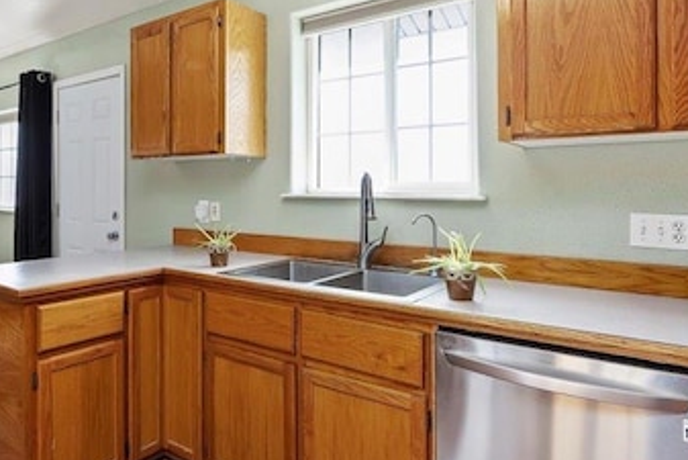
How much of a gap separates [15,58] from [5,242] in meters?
1.67

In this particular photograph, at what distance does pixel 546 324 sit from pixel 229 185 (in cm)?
191

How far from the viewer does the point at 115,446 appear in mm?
2108

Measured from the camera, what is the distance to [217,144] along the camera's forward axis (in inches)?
99.3

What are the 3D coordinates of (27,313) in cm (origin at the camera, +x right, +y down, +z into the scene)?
(-114, 30, 172)

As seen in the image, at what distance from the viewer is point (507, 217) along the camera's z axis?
85.5 inches

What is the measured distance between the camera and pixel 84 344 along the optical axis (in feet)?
6.33

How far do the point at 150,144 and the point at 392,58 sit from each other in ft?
4.58

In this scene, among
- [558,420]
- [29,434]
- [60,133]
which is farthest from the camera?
[60,133]

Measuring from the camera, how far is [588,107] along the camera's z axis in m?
1.70

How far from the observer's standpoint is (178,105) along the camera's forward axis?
8.61ft

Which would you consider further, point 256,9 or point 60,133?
point 60,133

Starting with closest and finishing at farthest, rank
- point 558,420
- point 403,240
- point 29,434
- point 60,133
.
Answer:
point 558,420 < point 29,434 < point 403,240 < point 60,133

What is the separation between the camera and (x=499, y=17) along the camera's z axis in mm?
1811

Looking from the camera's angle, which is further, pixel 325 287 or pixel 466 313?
pixel 325 287

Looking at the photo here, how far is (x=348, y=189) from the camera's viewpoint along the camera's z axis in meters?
2.63

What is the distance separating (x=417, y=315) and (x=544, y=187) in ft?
2.64

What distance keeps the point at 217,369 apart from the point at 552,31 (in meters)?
1.71

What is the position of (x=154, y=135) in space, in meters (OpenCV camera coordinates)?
(-1.08, -0.53, 2.75)

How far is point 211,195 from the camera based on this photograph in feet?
9.79

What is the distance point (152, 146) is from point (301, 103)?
2.89 ft

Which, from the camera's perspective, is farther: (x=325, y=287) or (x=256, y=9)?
(x=256, y=9)

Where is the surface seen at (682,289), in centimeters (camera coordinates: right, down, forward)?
(105, 17, 190)
